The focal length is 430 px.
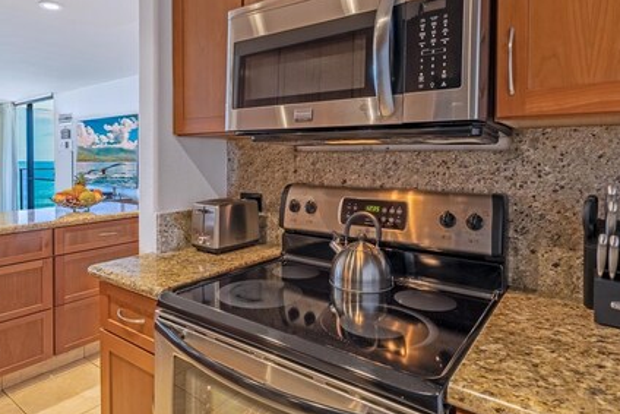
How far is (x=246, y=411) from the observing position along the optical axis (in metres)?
1.03

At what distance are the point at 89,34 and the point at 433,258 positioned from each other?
10.7ft

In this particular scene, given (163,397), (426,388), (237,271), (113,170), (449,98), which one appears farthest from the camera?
(113,170)

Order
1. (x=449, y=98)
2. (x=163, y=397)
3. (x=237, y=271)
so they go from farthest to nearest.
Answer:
(x=237, y=271) → (x=163, y=397) → (x=449, y=98)

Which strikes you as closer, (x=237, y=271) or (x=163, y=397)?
(x=163, y=397)

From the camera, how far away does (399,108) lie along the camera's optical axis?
1.03m

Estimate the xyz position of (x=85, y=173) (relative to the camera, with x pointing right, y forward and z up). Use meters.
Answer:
(-3.16, 5.76, 0.48)

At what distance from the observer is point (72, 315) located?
261 centimetres

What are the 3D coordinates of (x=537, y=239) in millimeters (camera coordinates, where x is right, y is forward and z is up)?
(627, 1247, -84)

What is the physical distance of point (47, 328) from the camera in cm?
249

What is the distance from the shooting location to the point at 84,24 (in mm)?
2913

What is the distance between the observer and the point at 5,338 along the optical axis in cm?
230

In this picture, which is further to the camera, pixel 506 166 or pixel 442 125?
pixel 506 166

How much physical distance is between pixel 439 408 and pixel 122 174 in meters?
5.48

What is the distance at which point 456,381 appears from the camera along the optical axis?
0.76m

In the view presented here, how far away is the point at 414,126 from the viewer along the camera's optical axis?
1.06 metres

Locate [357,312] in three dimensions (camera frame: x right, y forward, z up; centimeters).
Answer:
(11, 110, -26)

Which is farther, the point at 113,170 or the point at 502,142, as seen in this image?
the point at 113,170

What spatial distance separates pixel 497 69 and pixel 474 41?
3.6 inches

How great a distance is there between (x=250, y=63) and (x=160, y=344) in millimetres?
873

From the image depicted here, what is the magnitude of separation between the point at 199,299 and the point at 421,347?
1.92 feet

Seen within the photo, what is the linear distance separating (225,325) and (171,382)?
0.30m

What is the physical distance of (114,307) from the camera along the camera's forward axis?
1396mm
